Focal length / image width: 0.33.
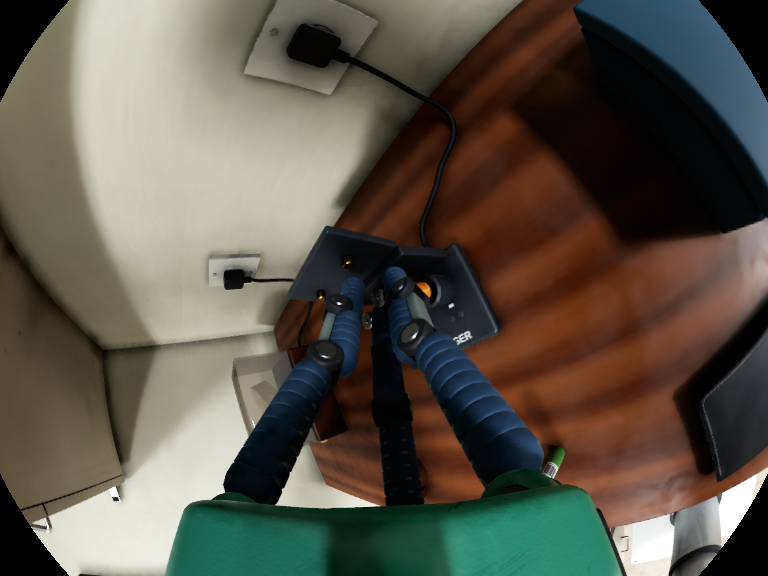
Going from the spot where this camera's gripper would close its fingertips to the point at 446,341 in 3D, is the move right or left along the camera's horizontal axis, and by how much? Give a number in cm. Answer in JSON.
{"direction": "right", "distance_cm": 2.5}

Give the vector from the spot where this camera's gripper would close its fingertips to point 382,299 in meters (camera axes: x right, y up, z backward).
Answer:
(0.003, 0.001, 0.000)

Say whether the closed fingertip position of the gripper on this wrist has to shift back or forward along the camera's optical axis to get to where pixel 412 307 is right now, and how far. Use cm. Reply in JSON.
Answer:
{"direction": "back", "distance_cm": 5.2}

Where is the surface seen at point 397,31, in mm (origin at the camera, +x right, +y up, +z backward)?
(12, 226, -145)

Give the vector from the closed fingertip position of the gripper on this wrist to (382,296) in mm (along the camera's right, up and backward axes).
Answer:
(3, 3, 0)

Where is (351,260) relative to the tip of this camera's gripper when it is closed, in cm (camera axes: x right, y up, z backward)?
(-1.7, 2.6, -0.2)

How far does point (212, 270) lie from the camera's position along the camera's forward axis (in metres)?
0.34

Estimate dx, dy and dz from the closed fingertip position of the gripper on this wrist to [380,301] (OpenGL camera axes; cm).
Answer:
(0.2, -0.1, -0.2)

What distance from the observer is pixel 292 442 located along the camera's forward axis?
6.1 centimetres

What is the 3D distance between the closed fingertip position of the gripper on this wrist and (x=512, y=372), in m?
0.12

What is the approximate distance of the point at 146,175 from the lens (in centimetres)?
16.4

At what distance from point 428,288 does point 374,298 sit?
0.155 feet

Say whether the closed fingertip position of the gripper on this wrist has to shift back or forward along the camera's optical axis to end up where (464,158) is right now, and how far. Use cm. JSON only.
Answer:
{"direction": "forward", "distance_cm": 3.6}

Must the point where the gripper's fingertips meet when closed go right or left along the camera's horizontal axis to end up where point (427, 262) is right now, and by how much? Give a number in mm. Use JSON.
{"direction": "right", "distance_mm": 40}

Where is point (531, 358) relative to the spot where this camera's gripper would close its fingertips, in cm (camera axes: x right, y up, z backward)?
(11.8, -4.6, -0.4)

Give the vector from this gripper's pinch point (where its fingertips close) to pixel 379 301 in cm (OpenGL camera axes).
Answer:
(0.1, -0.1, -0.3)

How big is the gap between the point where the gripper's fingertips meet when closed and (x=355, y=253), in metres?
0.04

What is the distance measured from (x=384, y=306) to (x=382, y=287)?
0.01m

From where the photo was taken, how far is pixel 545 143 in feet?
0.48
